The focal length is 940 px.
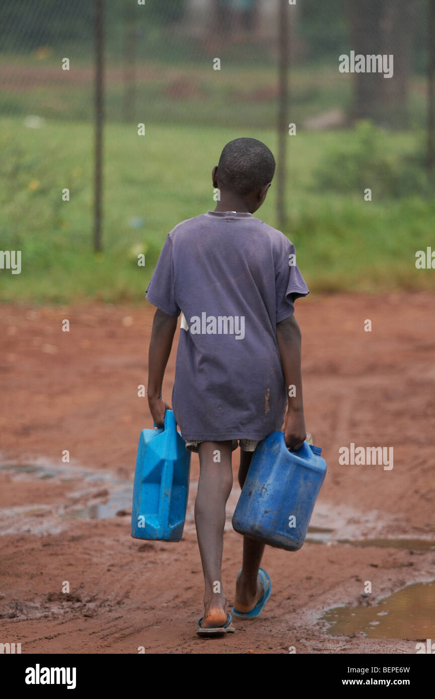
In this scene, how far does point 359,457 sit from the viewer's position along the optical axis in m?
5.38

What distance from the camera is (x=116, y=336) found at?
8.02 metres

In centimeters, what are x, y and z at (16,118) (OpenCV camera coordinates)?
(-258, -297, 1206)

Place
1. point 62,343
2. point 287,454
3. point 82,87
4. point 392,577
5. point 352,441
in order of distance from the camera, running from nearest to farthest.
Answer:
1. point 287,454
2. point 392,577
3. point 352,441
4. point 62,343
5. point 82,87

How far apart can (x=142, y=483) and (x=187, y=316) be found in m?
0.61

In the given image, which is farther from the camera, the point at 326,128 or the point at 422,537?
the point at 326,128

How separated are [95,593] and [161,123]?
1030 cm

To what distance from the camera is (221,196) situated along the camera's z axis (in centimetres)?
328

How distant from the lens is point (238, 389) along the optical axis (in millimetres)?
3150

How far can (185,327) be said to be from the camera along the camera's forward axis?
10.6 ft

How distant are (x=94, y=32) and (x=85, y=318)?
324 cm

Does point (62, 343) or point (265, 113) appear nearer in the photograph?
point (62, 343)

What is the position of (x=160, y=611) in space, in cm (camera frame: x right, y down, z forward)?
(-21, 97, 349)

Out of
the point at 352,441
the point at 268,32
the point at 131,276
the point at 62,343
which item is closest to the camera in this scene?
the point at 352,441

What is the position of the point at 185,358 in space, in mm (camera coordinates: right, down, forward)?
(-110, 30, 3229)

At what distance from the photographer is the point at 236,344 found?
3150 mm

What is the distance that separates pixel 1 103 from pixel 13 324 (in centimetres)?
444

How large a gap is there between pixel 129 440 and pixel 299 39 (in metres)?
11.8

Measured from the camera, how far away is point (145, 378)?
6.72 m

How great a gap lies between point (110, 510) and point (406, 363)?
3.20 m

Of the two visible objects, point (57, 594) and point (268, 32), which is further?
point (268, 32)

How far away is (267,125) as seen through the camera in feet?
47.5

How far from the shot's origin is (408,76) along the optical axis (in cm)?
1560
